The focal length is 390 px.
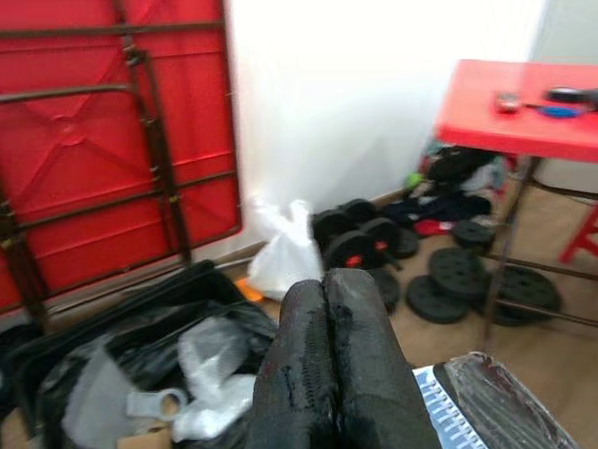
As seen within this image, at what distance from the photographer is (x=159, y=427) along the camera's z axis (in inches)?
31.84

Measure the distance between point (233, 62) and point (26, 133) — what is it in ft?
1.821

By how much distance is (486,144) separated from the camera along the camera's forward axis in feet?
2.222

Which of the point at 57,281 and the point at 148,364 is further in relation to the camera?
the point at 57,281

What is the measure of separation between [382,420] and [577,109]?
3.064 feet

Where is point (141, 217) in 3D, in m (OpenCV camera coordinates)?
(-0.442, -0.020, 1.082)

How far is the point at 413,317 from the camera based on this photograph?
1.248 m

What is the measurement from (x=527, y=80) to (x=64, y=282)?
1319mm

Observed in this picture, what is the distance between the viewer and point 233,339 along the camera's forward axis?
2.920ft

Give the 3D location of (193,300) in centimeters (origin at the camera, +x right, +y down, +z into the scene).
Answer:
(-26.0, 18.8, 95.2)

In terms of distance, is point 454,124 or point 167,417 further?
point 167,417

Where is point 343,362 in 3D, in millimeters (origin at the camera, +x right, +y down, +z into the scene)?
(8, 24, 67)

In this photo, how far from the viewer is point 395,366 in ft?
0.215

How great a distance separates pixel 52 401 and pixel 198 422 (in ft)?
0.896

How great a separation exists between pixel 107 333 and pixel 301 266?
599 millimetres

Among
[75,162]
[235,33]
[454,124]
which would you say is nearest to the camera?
[454,124]

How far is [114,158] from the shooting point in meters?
0.975

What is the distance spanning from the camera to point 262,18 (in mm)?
1115

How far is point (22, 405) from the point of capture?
711 millimetres

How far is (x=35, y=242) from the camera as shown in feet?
3.114

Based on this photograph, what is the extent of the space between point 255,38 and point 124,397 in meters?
0.988

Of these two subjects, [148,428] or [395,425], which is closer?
[395,425]

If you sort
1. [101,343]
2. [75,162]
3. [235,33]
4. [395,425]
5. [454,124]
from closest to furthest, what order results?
[395,425] < [454,124] < [101,343] < [75,162] < [235,33]
